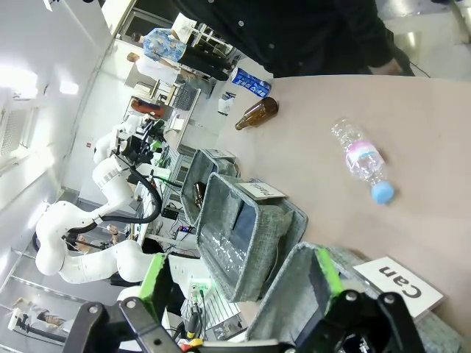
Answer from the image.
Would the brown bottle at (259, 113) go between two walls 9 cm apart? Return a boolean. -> true
